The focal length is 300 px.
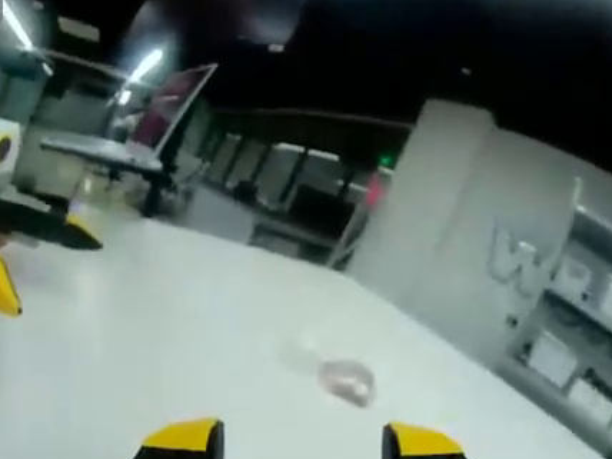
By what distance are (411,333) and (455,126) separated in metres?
2.49

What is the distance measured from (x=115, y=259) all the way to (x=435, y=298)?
2.37 m

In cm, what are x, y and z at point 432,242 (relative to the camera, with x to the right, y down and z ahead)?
(106.9, 7.8, 241.4)

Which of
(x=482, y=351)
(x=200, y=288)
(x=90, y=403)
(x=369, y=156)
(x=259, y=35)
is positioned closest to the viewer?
(x=90, y=403)

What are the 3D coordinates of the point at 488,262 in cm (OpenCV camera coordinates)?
(146.7, 20.1, 211.8)

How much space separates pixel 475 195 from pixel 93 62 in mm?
4767

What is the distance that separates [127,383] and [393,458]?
0.661 feet

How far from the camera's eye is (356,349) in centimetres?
46.5

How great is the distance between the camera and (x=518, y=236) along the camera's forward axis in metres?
2.04

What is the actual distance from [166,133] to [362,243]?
2.35 metres

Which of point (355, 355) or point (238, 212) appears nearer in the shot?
point (355, 355)

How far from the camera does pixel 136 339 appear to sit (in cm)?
23.7

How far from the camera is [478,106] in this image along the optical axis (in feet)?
8.00

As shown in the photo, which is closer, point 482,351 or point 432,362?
point 432,362

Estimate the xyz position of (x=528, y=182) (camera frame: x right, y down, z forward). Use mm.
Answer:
(1901, -506, 2089)

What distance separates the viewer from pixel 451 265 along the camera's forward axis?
227.9 cm

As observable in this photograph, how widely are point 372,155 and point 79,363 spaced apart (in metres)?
3.52

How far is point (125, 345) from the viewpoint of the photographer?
0.723 ft

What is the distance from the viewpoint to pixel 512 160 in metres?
2.20

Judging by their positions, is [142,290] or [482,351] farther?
[482,351]

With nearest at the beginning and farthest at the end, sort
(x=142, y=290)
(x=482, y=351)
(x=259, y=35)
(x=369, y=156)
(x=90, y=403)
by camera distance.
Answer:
(x=90, y=403) → (x=142, y=290) → (x=259, y=35) → (x=482, y=351) → (x=369, y=156)

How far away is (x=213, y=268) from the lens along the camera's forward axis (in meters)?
0.55

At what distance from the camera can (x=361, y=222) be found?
2802 mm
